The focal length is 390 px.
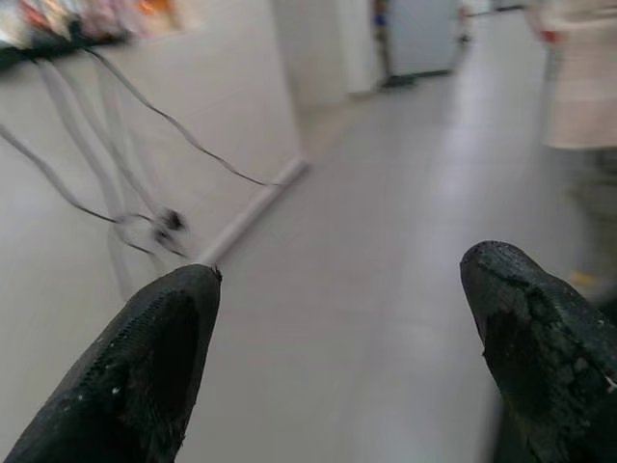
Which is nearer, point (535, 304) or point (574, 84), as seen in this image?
point (535, 304)

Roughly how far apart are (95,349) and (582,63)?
32.70 inches

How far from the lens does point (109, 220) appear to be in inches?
39.90

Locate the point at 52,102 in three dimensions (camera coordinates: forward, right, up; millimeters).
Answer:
(872, -578, 282)

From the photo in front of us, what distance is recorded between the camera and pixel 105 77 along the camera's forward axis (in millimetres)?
974

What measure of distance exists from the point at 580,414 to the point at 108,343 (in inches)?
3.05

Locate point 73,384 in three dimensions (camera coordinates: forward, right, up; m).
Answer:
(0.060, -0.037, -0.024)

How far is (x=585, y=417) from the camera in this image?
2.39 inches

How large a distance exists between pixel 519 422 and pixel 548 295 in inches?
1.05

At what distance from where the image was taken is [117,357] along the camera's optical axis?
6.3cm

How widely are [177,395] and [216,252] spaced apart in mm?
1356

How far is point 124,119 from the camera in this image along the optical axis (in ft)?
3.384

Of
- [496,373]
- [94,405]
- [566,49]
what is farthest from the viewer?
[566,49]

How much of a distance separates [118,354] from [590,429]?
7.6 cm

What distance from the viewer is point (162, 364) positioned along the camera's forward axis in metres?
0.070

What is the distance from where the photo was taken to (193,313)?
8.2 cm

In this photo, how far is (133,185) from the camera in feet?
3.507

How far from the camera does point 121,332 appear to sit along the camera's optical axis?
6.8 centimetres

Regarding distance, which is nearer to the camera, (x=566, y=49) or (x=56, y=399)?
(x=56, y=399)

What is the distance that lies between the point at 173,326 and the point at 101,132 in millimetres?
1063

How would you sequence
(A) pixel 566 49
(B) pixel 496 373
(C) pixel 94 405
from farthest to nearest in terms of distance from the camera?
(A) pixel 566 49 → (B) pixel 496 373 → (C) pixel 94 405

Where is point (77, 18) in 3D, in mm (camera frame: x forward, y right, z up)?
(960, -574, 517)
